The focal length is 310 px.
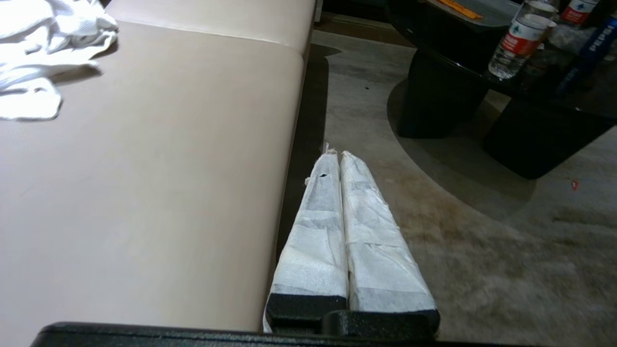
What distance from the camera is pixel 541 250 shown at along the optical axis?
966 millimetres

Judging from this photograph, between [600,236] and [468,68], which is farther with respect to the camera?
[600,236]

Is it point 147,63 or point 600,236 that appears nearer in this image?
point 147,63

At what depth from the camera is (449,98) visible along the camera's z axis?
1.101m

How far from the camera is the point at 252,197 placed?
406mm

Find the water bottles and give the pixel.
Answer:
(516, 46)

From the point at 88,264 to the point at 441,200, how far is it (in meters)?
0.999

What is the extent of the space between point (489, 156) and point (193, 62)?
1.166 meters

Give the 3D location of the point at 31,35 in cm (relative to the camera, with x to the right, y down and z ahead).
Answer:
(-45.8, -23.9, 52.1)

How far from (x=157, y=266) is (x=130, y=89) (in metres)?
0.324

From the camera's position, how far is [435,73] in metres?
1.014

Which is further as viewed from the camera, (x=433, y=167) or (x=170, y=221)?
(x=433, y=167)

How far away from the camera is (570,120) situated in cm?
97.6

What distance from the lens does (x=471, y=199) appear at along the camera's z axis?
1.076m

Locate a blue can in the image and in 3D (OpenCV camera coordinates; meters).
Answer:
(596, 42), at (0.835, -0.394, 0.899)

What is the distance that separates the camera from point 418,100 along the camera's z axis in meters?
1.117

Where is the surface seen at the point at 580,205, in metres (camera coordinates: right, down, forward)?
(0.998, 0.096, 1.138)

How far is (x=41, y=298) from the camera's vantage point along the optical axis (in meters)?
0.287

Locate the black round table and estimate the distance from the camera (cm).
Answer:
[554,91], 76.9 cm

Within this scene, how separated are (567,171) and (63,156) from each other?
162.6 centimetres
